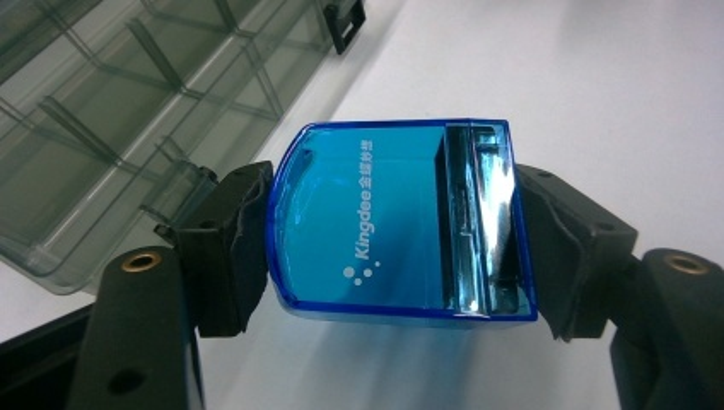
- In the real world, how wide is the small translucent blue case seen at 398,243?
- It measures about 0.060m.
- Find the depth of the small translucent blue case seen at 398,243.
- Roughly 0.087m.
